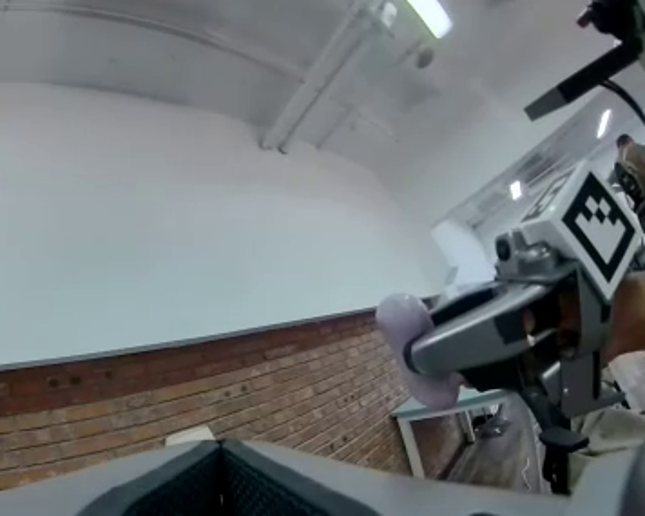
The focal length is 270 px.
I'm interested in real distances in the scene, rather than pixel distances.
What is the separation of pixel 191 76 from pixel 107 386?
6.265 feet

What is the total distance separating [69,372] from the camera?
1.845 feet

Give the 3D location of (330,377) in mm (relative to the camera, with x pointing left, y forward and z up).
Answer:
(-69, 1406, -626)

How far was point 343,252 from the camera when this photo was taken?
1.898 meters

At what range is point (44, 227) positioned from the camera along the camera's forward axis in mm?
631

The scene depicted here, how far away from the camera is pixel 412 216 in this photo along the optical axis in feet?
11.209

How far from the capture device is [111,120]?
3.732 ft

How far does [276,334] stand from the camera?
128.9 cm

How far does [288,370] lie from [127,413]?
759mm

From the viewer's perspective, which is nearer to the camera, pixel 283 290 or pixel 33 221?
pixel 33 221

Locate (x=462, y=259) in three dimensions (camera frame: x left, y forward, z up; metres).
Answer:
(-1.887, 3.814, 0.022)

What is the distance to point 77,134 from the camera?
0.935 meters

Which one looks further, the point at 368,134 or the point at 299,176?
the point at 368,134

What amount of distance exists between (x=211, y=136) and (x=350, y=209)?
48.57 inches

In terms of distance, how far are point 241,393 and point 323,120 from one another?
241.2 centimetres

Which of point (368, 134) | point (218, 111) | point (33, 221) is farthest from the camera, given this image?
point (368, 134)

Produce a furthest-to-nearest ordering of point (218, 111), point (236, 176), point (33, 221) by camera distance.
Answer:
point (218, 111)
point (236, 176)
point (33, 221)

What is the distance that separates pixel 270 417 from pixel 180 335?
0.548m

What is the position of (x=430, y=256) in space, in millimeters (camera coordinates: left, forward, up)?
(-1197, 3201, 41)

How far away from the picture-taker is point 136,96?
1.391 m

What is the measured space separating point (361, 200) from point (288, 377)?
192.1 cm

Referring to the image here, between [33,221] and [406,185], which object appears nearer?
[33,221]

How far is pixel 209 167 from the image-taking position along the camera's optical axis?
1.444m
